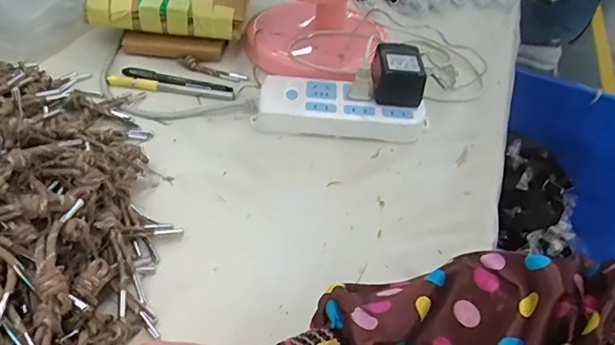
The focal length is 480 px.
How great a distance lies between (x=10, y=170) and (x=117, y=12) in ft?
0.949

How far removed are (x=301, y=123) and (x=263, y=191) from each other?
9.8 cm

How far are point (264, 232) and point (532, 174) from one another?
97.0 cm

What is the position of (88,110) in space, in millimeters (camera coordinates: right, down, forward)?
(-228, -64, 499)

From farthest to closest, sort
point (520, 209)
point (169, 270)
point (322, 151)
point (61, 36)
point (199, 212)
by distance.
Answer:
point (520, 209) → point (61, 36) → point (322, 151) → point (199, 212) → point (169, 270)

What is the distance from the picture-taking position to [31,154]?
36.9 centimetres

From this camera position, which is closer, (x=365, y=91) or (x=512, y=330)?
(x=512, y=330)

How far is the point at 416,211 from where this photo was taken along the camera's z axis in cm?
45.3

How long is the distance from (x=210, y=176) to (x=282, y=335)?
7.20 inches

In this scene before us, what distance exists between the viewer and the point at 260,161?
496mm

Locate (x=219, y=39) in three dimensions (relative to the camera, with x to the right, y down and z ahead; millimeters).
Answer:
(-109, -164, 593)

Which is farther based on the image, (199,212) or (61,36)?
(61,36)

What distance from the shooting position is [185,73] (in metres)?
0.597

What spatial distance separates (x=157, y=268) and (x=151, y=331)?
58 mm

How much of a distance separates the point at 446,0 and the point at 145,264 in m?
0.676

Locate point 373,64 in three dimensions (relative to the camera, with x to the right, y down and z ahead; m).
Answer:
(0.078, -0.128, 0.567)

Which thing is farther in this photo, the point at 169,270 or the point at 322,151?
the point at 322,151

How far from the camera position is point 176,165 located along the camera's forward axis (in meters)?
0.478

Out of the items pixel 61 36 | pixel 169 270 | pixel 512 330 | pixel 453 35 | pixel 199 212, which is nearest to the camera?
pixel 512 330

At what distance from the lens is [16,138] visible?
0.370m

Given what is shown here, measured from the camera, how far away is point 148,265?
0.393 m

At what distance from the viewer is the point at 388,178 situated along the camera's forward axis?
0.491 m

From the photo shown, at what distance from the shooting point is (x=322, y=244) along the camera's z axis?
0.432 metres
